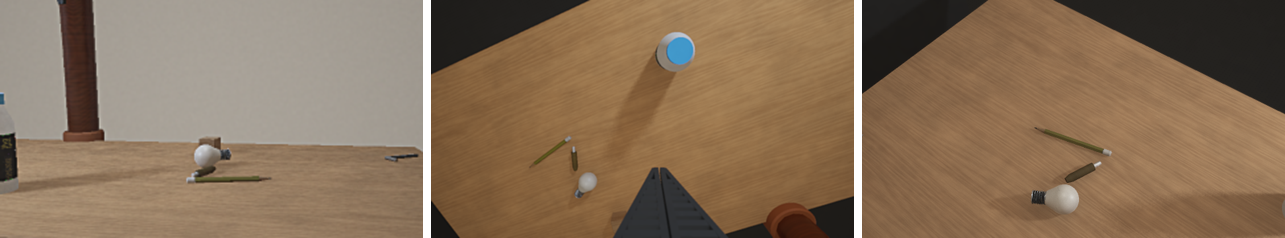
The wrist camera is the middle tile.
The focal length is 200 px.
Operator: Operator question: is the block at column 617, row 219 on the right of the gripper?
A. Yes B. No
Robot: B
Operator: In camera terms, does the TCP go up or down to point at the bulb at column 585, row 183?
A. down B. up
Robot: A
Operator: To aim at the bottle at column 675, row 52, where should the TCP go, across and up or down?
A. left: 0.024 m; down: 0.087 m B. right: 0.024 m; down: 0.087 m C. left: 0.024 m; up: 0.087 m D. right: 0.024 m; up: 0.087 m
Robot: D
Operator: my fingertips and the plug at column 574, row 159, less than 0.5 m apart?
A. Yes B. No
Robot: A
